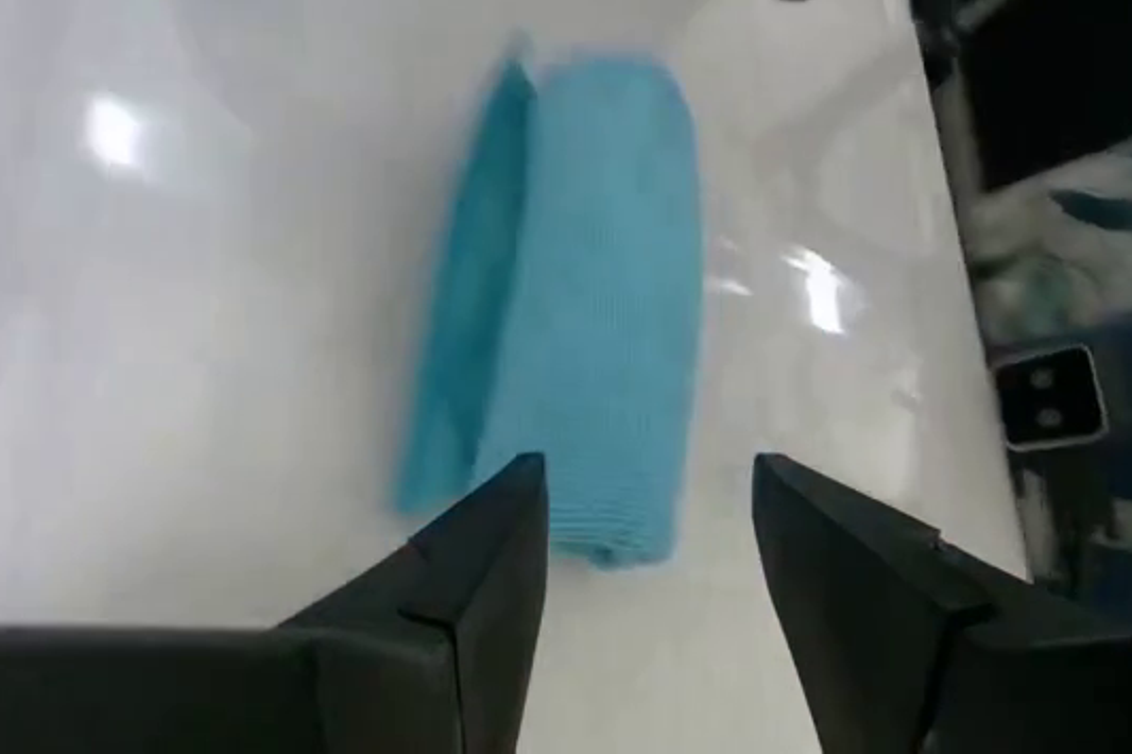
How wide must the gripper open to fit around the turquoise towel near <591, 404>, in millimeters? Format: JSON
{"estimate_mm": 55}
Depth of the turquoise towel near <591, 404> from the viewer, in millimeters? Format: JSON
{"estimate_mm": 171}
